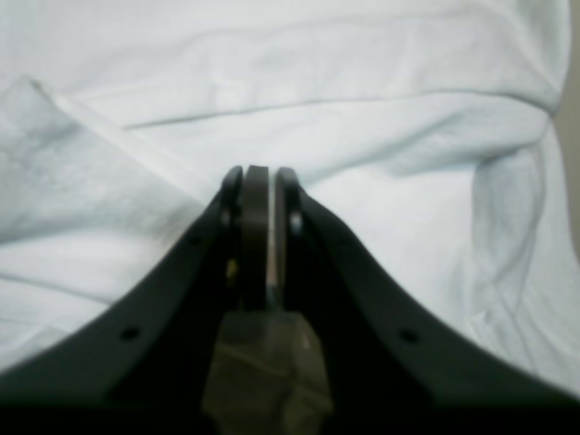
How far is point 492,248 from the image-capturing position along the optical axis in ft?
0.499

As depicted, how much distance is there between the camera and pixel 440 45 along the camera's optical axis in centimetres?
15.4

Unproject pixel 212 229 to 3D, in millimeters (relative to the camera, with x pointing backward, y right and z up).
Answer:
(-88, -21, -3)

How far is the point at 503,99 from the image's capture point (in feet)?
0.496

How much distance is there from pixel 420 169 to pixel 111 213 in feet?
0.428

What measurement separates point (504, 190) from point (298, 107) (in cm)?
9.9

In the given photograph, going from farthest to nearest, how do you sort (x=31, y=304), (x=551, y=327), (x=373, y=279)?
1. (x=551, y=327)
2. (x=31, y=304)
3. (x=373, y=279)

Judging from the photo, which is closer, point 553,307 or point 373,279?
point 373,279

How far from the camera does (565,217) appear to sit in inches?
7.17

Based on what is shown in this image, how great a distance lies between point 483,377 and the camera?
52 mm

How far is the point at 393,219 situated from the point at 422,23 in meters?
0.096

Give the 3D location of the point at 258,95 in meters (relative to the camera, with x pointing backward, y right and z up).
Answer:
(-0.137, -0.013, 0.051)

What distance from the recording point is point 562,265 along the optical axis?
179 mm

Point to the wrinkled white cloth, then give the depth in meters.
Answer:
[61, 180], 0.118 meters

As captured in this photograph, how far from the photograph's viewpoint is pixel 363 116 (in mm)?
143

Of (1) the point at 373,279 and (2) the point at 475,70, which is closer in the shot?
(1) the point at 373,279

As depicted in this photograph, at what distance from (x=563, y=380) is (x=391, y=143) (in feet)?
0.480

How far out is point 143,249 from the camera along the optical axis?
0.126 metres
